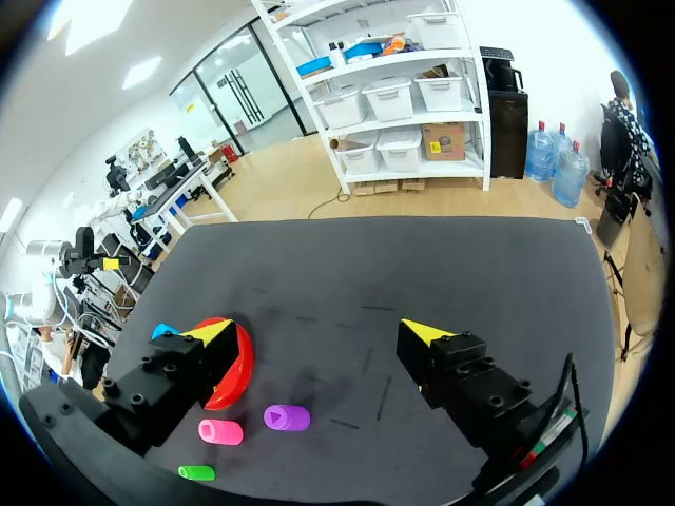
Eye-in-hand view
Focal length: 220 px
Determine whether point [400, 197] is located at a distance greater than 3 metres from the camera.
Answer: no
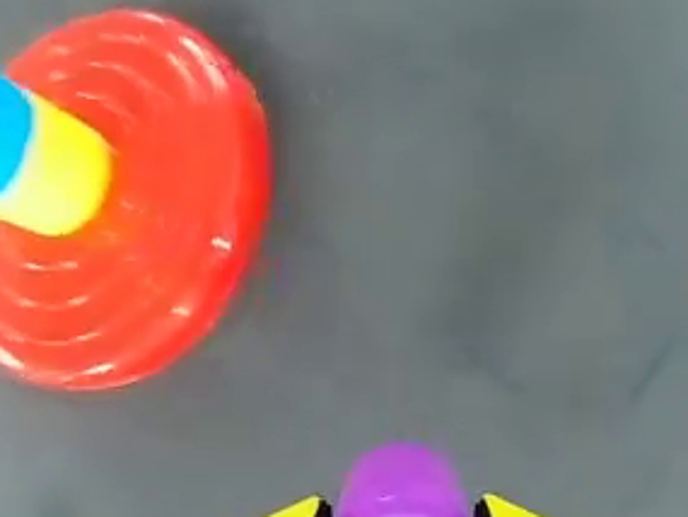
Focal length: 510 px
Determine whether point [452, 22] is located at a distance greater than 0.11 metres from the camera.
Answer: yes
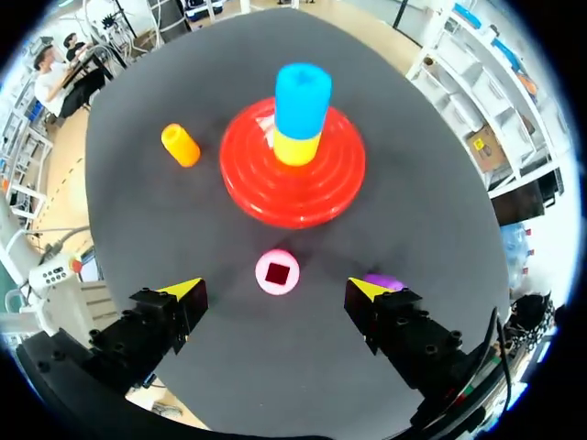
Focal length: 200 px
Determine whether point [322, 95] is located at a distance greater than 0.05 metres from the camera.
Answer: yes
